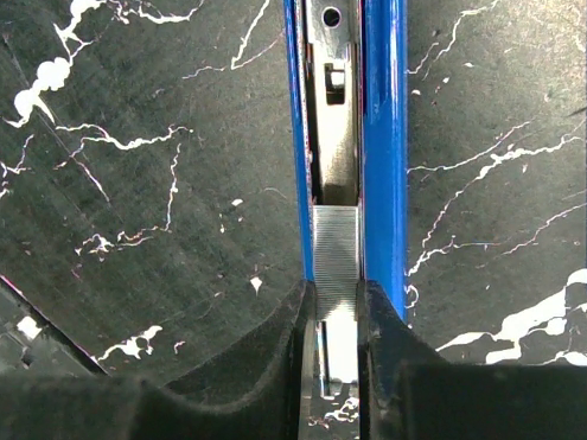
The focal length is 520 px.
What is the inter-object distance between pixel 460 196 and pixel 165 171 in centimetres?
10.1

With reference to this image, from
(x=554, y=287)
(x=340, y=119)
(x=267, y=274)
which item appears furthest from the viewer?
(x=267, y=274)

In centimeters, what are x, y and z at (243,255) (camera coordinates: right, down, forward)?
(-1.8, 1.3, 19.5)

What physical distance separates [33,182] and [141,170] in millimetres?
44

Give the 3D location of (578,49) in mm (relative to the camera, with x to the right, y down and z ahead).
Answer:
(78, -47, 132)

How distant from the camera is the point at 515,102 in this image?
143 mm

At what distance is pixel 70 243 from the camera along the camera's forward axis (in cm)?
21.3

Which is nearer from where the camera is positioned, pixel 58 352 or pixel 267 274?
pixel 267 274

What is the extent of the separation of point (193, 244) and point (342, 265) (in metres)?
0.077

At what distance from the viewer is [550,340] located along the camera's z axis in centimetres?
18.0

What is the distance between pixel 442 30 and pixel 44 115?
5.28 inches

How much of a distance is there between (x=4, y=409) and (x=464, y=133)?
0.142 meters

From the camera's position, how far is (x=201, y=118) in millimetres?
172

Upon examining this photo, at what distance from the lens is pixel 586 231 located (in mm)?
156

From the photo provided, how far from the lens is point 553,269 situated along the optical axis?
0.166 meters

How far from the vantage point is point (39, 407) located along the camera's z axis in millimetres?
35

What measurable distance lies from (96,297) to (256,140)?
0.105 m

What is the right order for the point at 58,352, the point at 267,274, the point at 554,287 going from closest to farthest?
the point at 554,287, the point at 267,274, the point at 58,352

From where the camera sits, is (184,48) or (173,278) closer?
(184,48)

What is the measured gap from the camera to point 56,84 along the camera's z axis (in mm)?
179

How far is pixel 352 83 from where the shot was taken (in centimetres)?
12.2

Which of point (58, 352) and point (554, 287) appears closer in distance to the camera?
point (554, 287)

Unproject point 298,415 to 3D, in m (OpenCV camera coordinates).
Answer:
(0.001, 0.036, 0.094)
